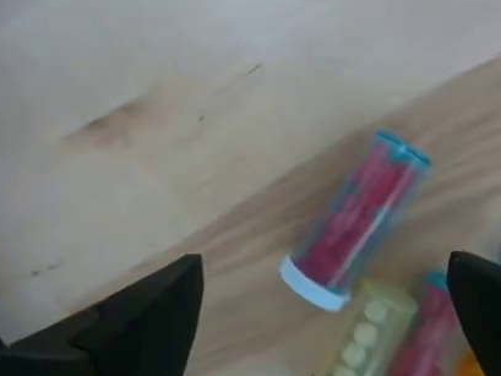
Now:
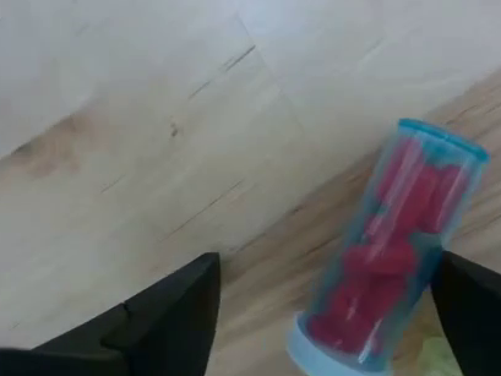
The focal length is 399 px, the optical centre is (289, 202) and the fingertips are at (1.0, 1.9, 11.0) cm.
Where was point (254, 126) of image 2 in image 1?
[258, 118]
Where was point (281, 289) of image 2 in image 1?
[270, 234]
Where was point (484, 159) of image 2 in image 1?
[427, 163]
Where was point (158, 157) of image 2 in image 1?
[188, 136]
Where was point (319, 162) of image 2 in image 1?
[303, 146]
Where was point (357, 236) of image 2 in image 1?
[336, 208]
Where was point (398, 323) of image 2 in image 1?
[357, 267]
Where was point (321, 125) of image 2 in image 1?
[306, 121]
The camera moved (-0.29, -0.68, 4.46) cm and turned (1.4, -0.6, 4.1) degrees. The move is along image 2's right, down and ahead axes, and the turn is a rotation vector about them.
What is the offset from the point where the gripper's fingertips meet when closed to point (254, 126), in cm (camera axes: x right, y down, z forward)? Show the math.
Same point in image 1: (258, 118)
Lens distortion: small
With the camera's turn undone = (258, 118) rotated by (-1.4, 0.6, -4.1) degrees = (257, 130)
Shift in y = 130 - 126 = 4 px, too small to triangulate
Depth ≈ 10.2 cm
Right of the camera = (x - centre x) × depth / focal length = (254 - 289) × 10.2 / 399 = -0.9 cm
Down from the camera = (y - centre y) × depth / focal length = (126 - 202) × 10.2 / 399 = -1.9 cm
From the fingertips = (right, down, depth) - fingertips = (-0.9, -1.9, 10.2) - (1.0, 1.9, 11.0) = (-1.9, -3.8, -0.8) cm
Between the fingers? no
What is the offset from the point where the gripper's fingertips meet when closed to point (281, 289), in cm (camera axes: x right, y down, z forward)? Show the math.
Same point in image 1: (270, 234)
Lens distortion: small
With the camera's turn undone = (270, 234) rotated by (-1.4, 0.6, -4.1) degrees = (277, 245)
Shift in y = 245 - 289 = -44 px
Pixels from centre = 245 - 202 = 43 px
Depth = (focal length × move down - pixels from centre × move ahead) / shift = (399 × (-0.68) - 43 × 4.46) / (-44) = (-271.32 - 191.78) / (-44) = -463.1 / (-44) = 10.5 cm
Right of the camera = (x - centre x) × depth / focal length = (281 - 289) × 10.5 / 399 = -0.2 cm
Down from the camera = (y - centre y) × depth / focal length = (289 - 202) × 10.5 / 399 = 2.3 cm
From the fingertips = (right, down, depth) - fingertips = (-0.2, 2.3, 10.5) - (1.0, 1.9, 11.0) = (-1.2, 0.4, -0.5) cm
Between the fingers? yes
